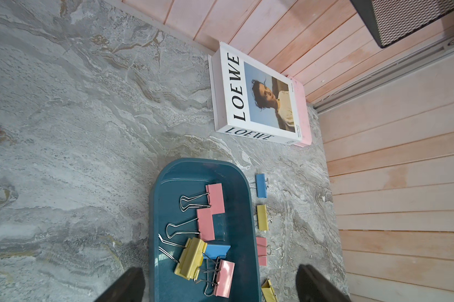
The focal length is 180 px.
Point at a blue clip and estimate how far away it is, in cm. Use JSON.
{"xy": [260, 177], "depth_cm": 41.5}
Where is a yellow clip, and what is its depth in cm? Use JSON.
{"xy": [267, 291], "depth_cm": 36.3}
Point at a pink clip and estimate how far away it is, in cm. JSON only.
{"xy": [214, 189], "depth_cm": 32.6}
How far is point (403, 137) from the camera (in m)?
0.56
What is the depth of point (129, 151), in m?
0.27
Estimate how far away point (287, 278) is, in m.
0.43
